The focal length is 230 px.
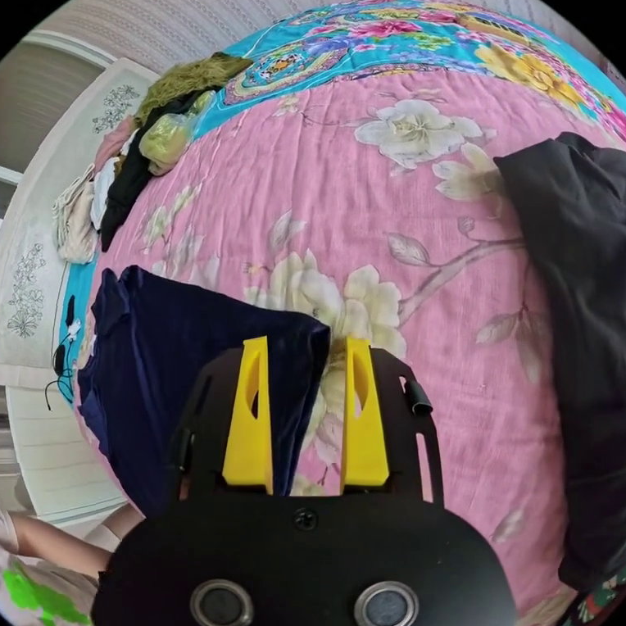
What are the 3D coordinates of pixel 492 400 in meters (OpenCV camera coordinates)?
(0.136, 0.061, 0.134)

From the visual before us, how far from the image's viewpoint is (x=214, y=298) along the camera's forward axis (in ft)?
0.88

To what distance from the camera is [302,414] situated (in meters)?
0.18

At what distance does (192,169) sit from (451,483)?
591 mm

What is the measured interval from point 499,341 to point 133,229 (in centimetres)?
67.1

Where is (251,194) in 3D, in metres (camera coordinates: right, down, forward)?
(-0.077, -0.154, 0.272)

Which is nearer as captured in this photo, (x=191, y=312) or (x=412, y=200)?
(x=412, y=200)

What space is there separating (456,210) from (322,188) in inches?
5.23

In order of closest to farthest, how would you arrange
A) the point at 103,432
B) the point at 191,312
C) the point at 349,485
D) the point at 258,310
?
the point at 349,485 → the point at 258,310 → the point at 191,312 → the point at 103,432

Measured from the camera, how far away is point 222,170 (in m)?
0.32

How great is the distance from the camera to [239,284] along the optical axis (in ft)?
0.85

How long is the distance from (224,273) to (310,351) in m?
0.16

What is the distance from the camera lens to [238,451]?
0.06 m

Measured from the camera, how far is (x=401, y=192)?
7.45 inches

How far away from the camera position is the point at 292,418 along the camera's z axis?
0.19 metres

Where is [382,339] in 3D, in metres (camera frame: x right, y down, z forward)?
(0.055, 0.020, 0.177)

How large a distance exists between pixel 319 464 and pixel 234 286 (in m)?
0.21

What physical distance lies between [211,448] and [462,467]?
18.0 cm

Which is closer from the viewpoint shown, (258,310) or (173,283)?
(258,310)

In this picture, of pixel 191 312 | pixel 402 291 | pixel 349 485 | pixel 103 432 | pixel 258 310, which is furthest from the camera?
pixel 103 432

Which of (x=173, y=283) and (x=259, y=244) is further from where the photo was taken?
(x=173, y=283)

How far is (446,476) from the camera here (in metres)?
0.13

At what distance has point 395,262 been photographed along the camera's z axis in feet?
0.60
